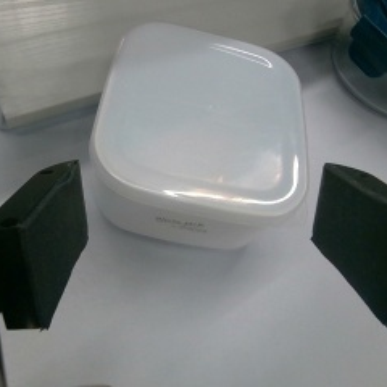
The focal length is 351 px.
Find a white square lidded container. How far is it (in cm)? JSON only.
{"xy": [199, 137], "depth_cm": 17.8}
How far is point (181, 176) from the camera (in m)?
0.165
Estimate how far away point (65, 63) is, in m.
0.247
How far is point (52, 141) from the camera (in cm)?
23.2
